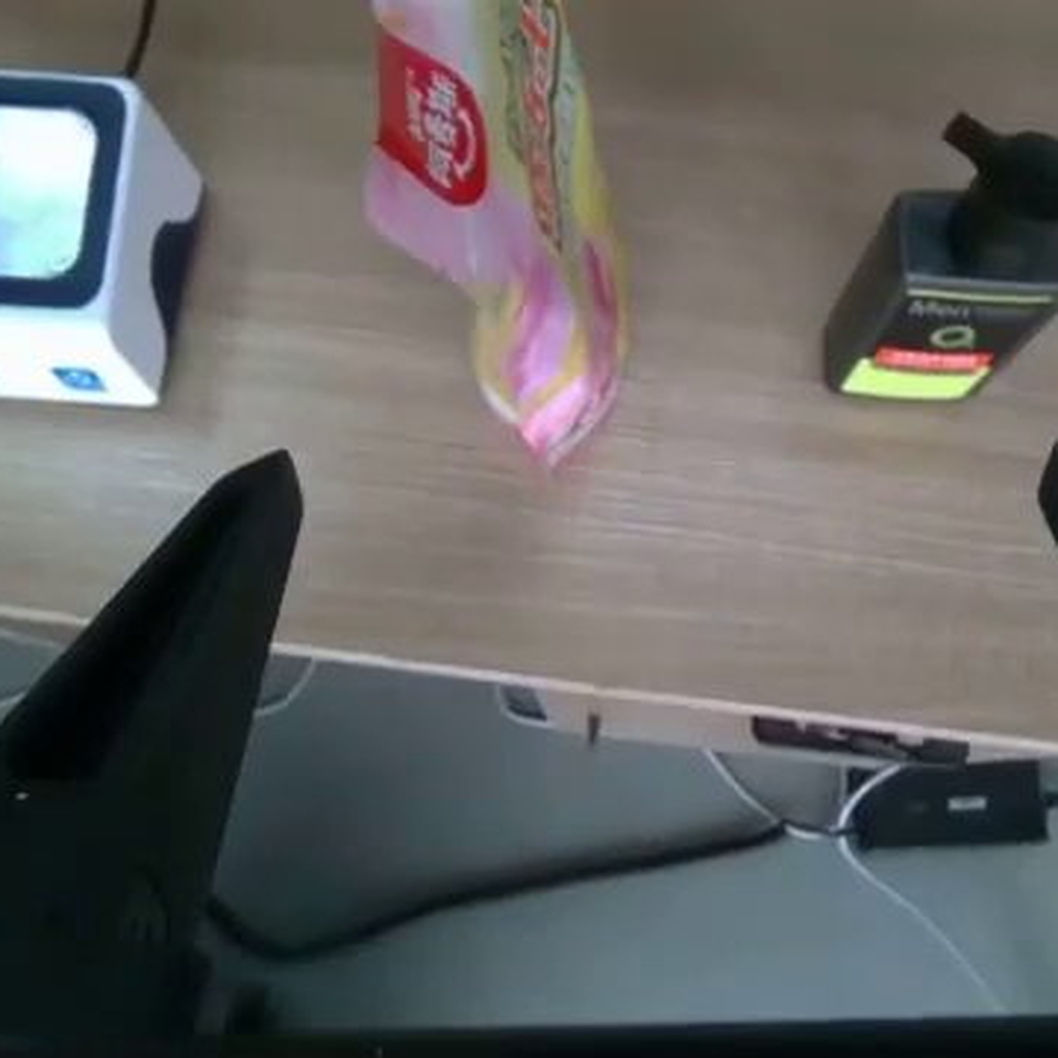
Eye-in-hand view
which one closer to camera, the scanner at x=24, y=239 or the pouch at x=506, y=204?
The pouch

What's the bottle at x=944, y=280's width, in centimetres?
6.7 centimetres

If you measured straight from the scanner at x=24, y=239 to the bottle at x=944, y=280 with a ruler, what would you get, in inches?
12.8 inches

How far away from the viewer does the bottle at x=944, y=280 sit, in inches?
12.2 inches

